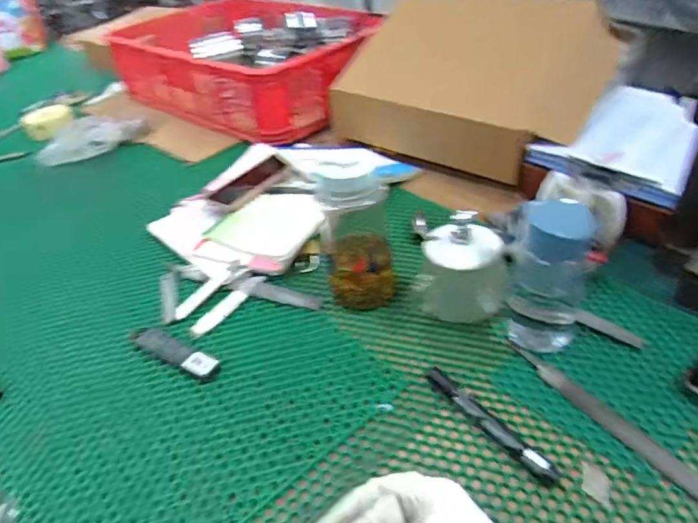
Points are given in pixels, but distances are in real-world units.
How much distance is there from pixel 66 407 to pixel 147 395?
0.277 ft

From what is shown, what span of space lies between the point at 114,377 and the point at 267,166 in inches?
15.81

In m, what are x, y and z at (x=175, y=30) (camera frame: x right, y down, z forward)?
(-0.444, -0.592, 1.272)

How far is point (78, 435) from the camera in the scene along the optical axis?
487 millimetres

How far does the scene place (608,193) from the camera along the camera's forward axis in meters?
0.600

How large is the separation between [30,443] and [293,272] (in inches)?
13.07

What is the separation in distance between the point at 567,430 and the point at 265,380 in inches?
11.46

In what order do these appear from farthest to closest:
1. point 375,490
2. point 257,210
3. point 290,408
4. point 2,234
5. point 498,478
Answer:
point 2,234, point 257,210, point 290,408, point 498,478, point 375,490

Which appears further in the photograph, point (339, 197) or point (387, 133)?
point (387, 133)

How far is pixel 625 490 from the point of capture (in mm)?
401

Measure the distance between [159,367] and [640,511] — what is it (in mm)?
468

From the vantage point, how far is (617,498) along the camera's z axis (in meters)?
0.397

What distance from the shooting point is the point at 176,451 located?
18.20 inches

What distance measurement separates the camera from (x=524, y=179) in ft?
2.288

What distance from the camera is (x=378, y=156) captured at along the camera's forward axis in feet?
2.665

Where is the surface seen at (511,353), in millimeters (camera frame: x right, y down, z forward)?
(167, 95, 513)

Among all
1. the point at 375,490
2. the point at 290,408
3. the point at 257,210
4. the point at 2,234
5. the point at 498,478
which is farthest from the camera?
the point at 2,234

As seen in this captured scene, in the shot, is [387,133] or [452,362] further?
[387,133]

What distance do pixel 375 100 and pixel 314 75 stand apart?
15.1 cm

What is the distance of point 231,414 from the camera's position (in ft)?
1.603

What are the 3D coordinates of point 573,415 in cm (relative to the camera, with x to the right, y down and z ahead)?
(20.2, 13.9, 44.8)

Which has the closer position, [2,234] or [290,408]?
[290,408]

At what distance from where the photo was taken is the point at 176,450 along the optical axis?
0.463 meters
